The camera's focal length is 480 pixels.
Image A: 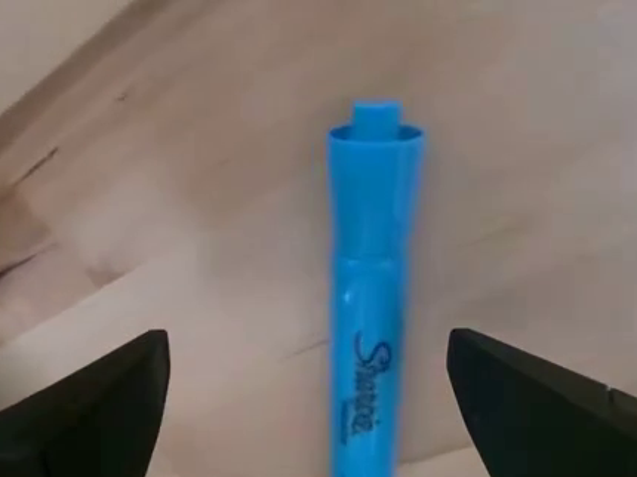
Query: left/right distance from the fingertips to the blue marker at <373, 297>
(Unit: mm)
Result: Right: 12 millimetres.
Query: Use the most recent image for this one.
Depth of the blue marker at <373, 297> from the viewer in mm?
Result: 101 millimetres.
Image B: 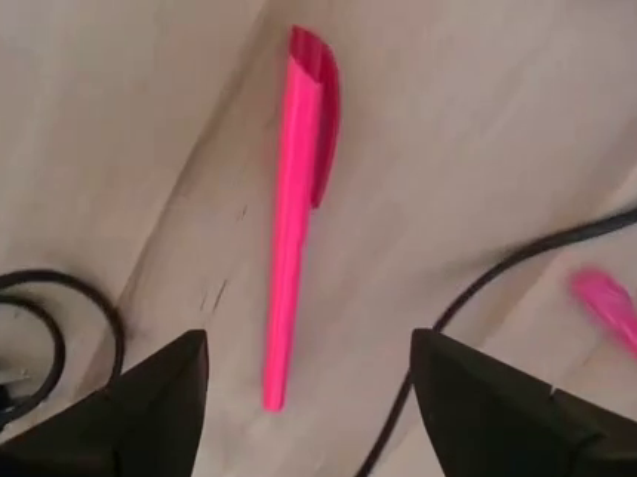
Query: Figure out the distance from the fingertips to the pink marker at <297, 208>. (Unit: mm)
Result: 61 millimetres.
